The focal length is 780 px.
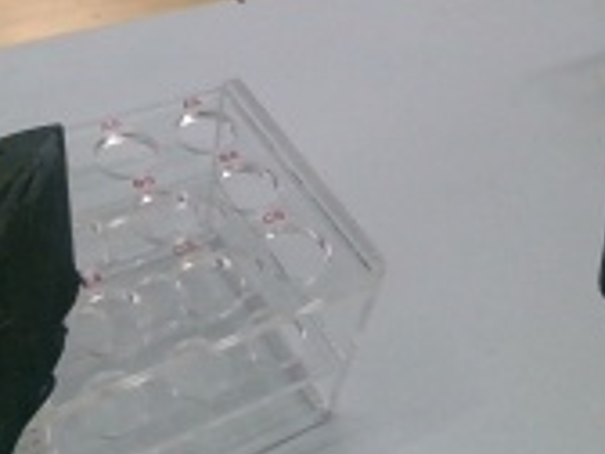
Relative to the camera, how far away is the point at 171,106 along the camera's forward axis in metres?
0.222

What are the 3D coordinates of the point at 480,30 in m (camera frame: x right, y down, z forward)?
(0.091, -0.101, 0.401)

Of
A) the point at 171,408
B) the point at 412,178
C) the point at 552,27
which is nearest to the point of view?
the point at 171,408

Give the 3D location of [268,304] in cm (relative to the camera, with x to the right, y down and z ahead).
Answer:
(-0.8, 1.8, 18.3)

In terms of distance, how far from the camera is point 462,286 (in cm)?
28.7

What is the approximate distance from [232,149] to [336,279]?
0.049 metres

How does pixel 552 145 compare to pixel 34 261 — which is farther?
pixel 552 145

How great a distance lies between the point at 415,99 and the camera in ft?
1.166

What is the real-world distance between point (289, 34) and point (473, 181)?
0.118 m

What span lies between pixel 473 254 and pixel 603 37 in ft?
0.606

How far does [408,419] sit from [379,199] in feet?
0.305

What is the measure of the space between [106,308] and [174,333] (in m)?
0.017

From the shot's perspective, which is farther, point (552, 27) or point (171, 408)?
point (552, 27)

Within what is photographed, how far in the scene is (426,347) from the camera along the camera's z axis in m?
0.267

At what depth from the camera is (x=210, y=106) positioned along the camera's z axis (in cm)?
22.4

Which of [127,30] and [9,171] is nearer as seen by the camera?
[9,171]

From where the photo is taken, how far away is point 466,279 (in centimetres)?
28.9

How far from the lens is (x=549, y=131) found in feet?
1.161

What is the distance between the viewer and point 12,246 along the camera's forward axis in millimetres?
78

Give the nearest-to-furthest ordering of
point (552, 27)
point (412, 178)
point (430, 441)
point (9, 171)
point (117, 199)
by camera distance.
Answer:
point (9, 171) < point (117, 199) < point (430, 441) < point (412, 178) < point (552, 27)

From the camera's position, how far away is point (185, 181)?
0.204m

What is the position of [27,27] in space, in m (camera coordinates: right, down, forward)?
(-0.139, -0.101, 0.381)

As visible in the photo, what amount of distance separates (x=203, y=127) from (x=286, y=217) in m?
0.039
